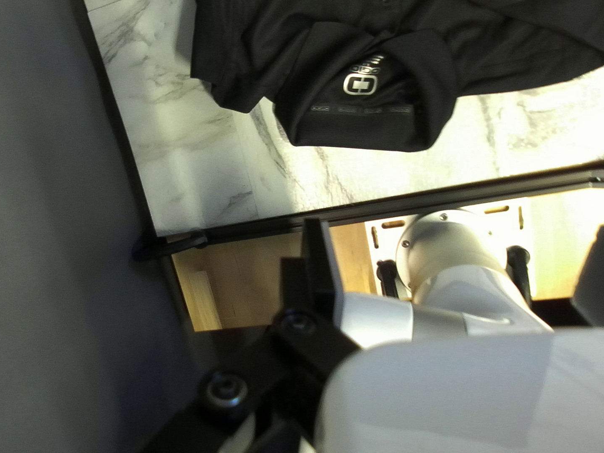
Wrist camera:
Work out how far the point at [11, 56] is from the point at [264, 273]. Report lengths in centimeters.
39.9 centimeters.
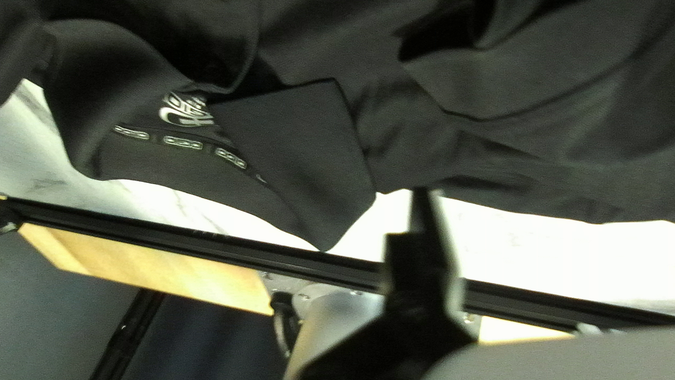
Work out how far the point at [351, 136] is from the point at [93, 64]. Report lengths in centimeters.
13.4 centimeters.
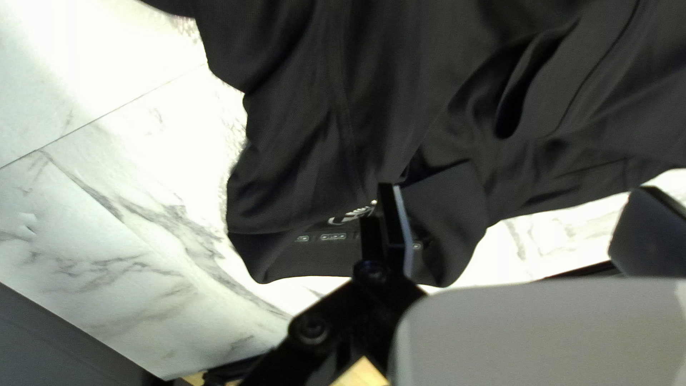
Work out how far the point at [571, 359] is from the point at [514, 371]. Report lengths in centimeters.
1.0 centimeters.
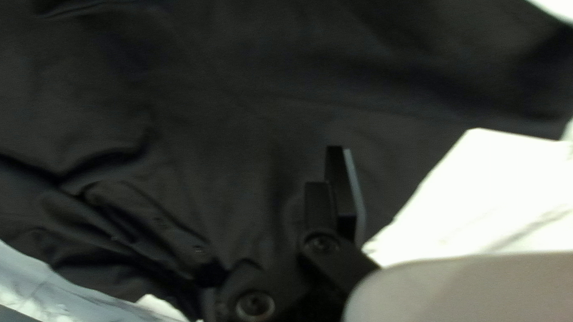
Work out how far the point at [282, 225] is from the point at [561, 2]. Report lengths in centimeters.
24.4 centimeters.
